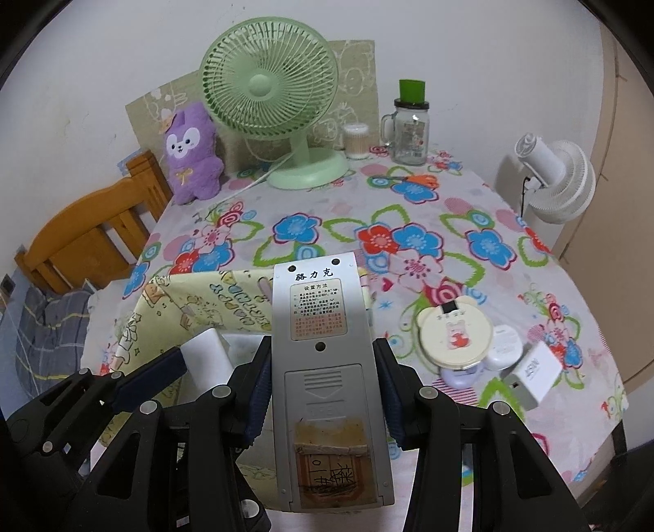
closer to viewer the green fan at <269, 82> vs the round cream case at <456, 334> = The round cream case.
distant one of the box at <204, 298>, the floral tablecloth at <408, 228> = The floral tablecloth.
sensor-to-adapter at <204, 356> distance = 5 inches.
